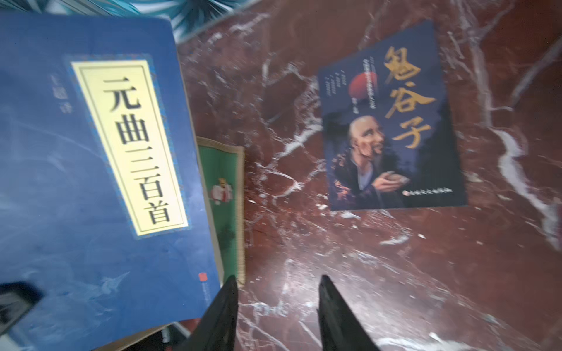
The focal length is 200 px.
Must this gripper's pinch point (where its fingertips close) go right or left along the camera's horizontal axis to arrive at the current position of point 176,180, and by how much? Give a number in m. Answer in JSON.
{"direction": "left", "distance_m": 0.060}

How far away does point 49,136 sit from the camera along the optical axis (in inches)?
3.83

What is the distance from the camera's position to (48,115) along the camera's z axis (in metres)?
0.095

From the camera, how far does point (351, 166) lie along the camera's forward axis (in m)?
0.277

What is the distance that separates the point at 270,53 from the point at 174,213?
1.226 ft

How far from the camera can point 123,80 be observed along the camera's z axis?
97 millimetres

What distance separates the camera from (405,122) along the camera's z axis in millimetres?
247

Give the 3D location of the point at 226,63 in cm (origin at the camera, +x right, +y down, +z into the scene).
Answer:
(-11.9, -24.4, 47.3)

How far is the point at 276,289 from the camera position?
1.099 ft

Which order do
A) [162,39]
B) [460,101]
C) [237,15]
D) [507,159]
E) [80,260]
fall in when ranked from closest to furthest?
[162,39]
[80,260]
[507,159]
[460,101]
[237,15]

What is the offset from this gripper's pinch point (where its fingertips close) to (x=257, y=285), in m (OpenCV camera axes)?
(-0.033, 0.139, 0.262)

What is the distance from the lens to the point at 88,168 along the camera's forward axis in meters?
0.105

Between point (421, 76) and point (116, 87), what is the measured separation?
303 millimetres

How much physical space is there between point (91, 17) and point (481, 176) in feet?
1.110

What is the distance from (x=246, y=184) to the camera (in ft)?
1.305

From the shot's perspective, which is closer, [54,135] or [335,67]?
[54,135]

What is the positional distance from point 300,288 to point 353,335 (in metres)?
0.280

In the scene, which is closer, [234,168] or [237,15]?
[234,168]

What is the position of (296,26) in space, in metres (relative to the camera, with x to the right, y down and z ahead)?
(0.040, -0.255, 0.368)

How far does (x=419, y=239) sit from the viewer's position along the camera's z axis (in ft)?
0.780

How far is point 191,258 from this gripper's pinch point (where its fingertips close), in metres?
0.071

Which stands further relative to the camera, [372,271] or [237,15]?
[237,15]

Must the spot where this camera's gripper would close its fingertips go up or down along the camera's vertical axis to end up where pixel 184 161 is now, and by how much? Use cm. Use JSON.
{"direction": "up", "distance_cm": 5.7}

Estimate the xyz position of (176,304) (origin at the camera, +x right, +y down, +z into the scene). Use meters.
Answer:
(-0.072, 0.090, 0.144)

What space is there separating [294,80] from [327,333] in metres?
0.354

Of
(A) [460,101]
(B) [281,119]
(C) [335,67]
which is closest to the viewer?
(A) [460,101]

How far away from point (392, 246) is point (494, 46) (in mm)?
240
